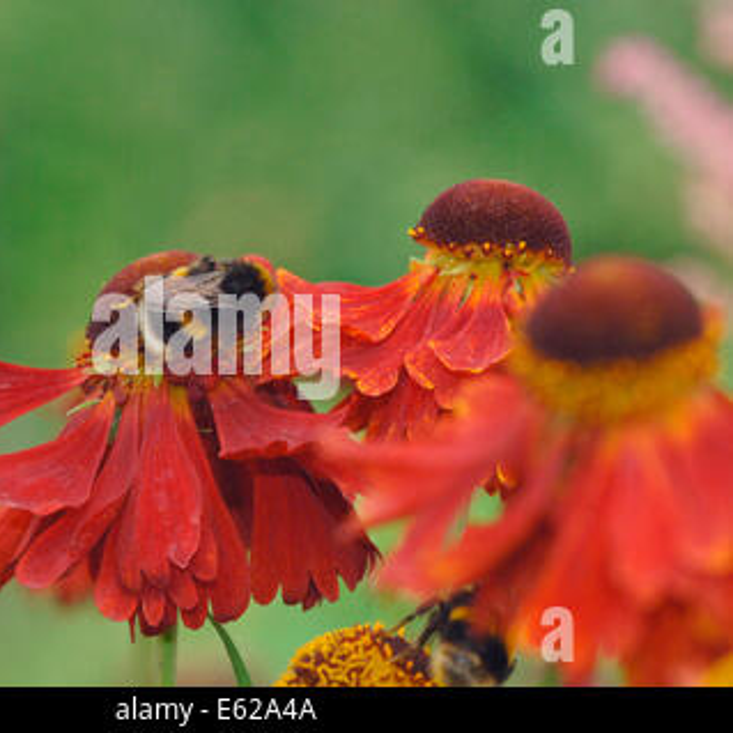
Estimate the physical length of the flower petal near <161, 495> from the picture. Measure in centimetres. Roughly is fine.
About 2cm, I think.
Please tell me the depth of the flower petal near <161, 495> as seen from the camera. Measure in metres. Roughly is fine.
The flower petal near <161, 495> sits about 0.23m away.
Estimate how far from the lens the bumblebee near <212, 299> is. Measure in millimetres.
Approximately 235mm.
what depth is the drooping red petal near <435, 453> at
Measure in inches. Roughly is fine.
7in, roughly.
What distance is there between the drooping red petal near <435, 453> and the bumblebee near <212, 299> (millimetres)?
Somewhere around 59mm.
